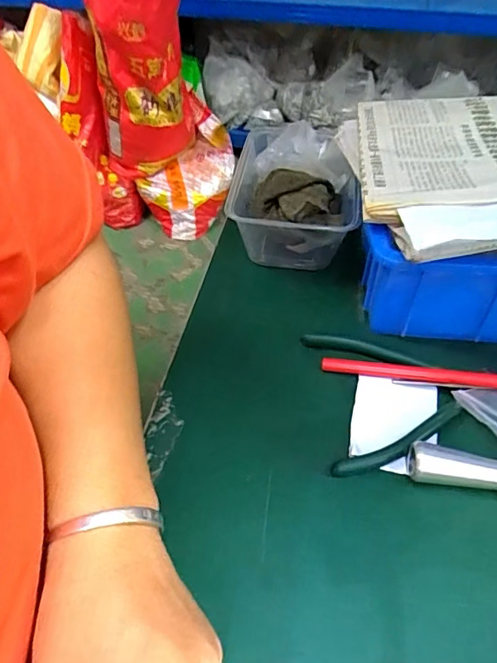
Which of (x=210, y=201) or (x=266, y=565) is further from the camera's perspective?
(x=210, y=201)

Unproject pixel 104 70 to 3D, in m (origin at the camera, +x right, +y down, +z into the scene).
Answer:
(-0.506, -0.914, 1.722)

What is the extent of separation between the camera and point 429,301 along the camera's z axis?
35.2cm

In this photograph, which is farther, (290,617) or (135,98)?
(135,98)

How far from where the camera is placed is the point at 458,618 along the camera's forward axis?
25.6cm

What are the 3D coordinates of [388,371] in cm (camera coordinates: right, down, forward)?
(10.1, 2.9, 35.4)

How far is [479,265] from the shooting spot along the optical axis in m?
0.32

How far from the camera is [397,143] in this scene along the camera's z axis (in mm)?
389

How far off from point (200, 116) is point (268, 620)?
2166mm

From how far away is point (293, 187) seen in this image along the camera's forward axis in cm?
44.0

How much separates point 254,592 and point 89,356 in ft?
0.51

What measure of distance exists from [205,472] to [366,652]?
0.13m

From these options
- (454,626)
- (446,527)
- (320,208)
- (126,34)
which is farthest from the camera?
(126,34)

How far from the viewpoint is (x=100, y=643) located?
178 mm

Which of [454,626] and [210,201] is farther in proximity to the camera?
[210,201]

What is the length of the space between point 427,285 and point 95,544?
259mm

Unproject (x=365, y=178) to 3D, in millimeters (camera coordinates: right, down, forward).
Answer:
(88, -116, 371)

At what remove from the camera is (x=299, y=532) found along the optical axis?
0.29 metres

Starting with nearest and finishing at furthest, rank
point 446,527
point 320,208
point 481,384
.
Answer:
point 446,527 < point 481,384 < point 320,208

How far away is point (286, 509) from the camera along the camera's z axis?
299mm

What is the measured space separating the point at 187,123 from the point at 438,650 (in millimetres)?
2201

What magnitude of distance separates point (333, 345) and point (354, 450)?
3.49 inches

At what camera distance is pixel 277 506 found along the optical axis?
0.30m
